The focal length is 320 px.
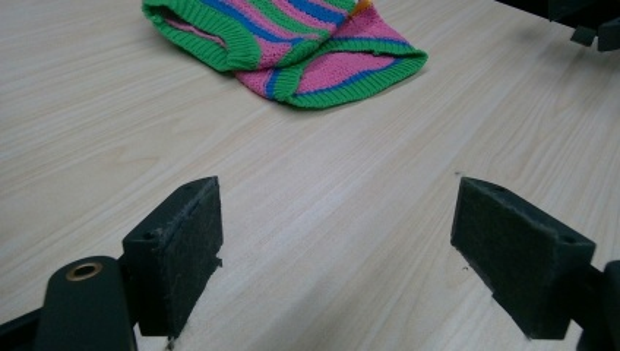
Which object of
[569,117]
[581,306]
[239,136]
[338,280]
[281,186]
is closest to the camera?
[581,306]

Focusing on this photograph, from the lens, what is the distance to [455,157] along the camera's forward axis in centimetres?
21.4

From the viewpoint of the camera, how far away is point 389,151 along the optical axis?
21.2 centimetres

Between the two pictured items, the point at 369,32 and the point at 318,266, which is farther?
the point at 369,32

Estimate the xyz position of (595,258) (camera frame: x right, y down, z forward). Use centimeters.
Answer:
(15.6, 4.5, 17.2)

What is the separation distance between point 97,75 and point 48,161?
0.288ft

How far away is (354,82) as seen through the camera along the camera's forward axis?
253 mm

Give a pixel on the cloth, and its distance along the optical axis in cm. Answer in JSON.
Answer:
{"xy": [307, 44], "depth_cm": 25.1}

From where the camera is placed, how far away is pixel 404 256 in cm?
16.4

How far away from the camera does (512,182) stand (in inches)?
8.03

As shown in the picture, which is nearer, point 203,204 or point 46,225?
point 203,204

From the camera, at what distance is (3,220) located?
0.158 metres

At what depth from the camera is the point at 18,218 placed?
15.9 centimetres

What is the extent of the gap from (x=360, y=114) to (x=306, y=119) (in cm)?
4.1

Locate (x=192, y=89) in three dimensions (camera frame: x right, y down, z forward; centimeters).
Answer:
(-8.8, -6.4, 23.6)

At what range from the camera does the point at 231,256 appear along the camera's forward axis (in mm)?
156

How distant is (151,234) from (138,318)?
0.74 inches

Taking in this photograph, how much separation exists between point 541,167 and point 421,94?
0.100 metres
